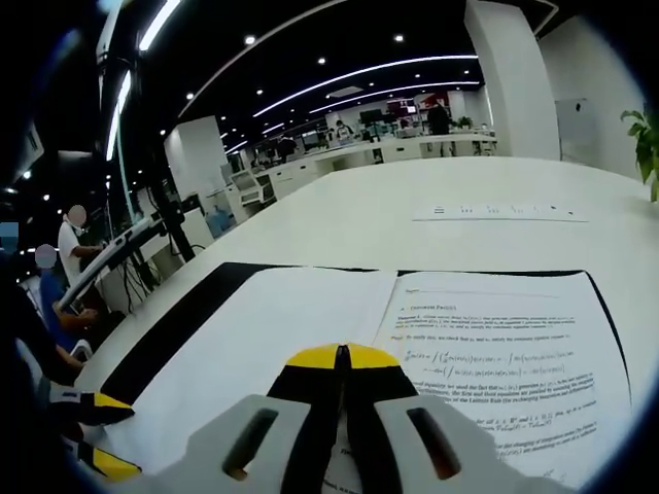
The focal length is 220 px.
point column 337, row 276 camera range:
20.8 cm
point column 490, row 261 depth estimate:
16.8 cm
point column 281, row 363 to point column 298, row 108 straight line:
634.4 cm
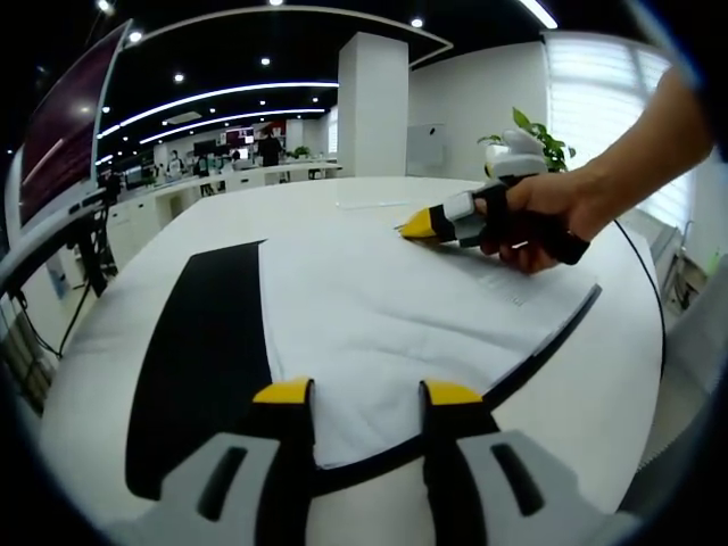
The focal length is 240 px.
point column 239, row 443 camera range:
5.4 cm
point column 400, row 80 depth estimate:
229.6 cm
point column 505, row 319 to point column 400, row 80 straight line:
329.2 cm
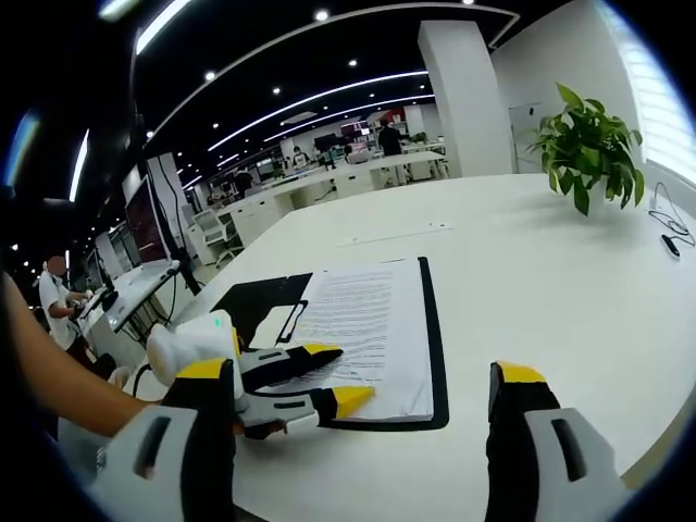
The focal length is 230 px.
point column 421, row 91 camera range:
498.7 cm
point column 500, row 198 depth estimate:
62.6 cm
point column 506, row 131 to point column 392, row 107 straight line:
456.0 cm
